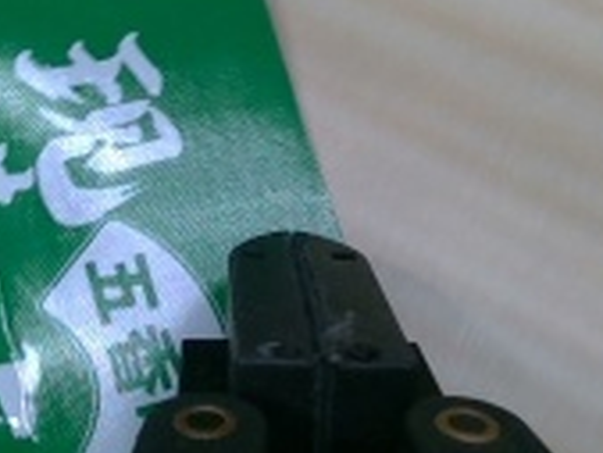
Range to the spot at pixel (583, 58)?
155 millimeters.
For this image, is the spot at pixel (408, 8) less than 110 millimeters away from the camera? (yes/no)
No.
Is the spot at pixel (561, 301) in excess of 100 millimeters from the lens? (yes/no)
Yes.
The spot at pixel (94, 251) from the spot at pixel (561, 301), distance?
85 millimeters.
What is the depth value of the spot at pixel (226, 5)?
151 millimeters.
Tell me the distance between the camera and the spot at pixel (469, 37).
154 millimeters.
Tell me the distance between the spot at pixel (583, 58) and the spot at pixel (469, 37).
22 millimeters.
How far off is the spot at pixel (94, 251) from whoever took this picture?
137 millimeters.
